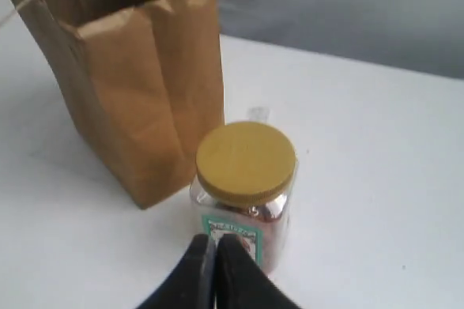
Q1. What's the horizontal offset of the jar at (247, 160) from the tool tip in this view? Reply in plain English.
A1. It comes to 35 mm to the right.

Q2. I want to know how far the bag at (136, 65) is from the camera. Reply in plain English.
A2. The depth is 371 mm.

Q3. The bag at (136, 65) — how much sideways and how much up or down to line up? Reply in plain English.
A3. That's 68 mm to the left and 40 mm up.

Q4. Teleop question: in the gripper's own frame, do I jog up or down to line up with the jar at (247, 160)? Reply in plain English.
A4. In the tool frame, pointing straight at the jar at (247, 160) requires the gripper to move down.

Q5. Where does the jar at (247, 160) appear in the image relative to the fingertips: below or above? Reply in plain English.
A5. The jar at (247, 160) appears above the fingertips in the image.

